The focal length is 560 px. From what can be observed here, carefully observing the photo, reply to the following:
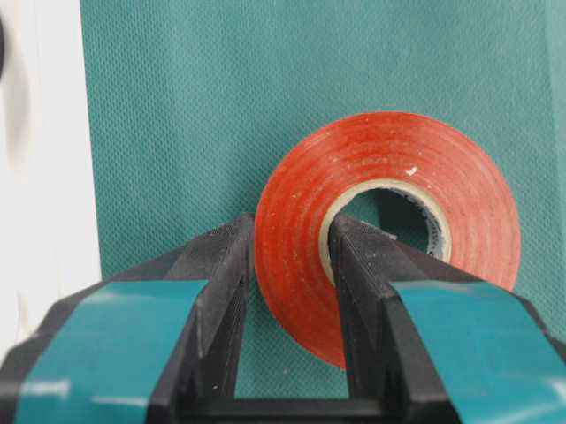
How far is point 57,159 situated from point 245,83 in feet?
0.21

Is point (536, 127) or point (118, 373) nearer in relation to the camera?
point (118, 373)

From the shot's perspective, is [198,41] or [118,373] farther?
[198,41]

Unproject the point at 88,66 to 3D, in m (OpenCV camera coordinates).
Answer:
(-0.058, -0.044, 0.176)

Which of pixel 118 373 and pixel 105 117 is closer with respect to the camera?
pixel 118 373

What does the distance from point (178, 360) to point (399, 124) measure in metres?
0.10

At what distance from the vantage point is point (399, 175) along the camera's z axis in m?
0.15

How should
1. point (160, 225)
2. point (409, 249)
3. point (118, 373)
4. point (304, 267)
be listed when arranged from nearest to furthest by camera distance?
point (118, 373) → point (409, 249) → point (304, 267) → point (160, 225)

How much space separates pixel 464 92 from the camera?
0.564 ft

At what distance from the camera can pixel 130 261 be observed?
176 millimetres

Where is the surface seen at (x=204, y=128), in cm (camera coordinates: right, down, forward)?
(-2.2, -2.5, 17.5)

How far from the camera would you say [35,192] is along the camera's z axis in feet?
0.58

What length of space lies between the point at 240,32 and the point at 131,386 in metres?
0.13

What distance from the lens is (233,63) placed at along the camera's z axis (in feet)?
0.57

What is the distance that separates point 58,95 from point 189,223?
2.24 inches

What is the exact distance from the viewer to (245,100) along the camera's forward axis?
0.17 m

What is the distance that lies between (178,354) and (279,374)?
10.1cm

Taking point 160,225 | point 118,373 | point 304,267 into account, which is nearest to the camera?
point 118,373

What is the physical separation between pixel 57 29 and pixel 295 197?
0.09m

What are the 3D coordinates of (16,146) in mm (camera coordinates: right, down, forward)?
(-80, -19, 175)

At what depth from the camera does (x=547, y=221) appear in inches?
6.75

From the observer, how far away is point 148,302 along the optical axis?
0.10 metres

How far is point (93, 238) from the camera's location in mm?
175
